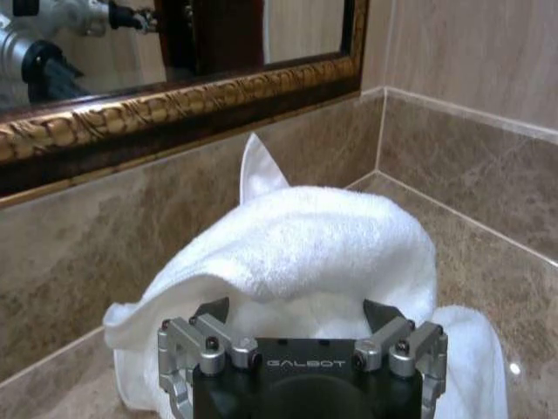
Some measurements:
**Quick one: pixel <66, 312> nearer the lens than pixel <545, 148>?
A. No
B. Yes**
B

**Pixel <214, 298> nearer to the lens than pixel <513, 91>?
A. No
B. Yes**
B

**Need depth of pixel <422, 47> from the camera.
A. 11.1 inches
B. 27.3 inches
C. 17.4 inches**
C

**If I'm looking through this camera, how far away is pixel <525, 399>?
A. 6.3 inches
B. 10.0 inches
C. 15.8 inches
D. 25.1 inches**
B

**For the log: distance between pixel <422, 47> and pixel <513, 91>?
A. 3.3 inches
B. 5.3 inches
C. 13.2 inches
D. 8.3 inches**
B

